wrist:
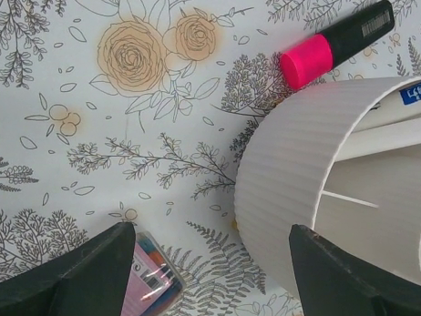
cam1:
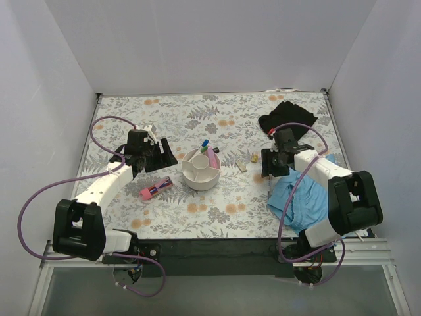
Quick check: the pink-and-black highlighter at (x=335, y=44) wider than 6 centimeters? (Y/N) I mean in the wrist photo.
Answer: N
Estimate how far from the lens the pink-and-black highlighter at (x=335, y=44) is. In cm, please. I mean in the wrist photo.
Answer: ~24.3 centimeters
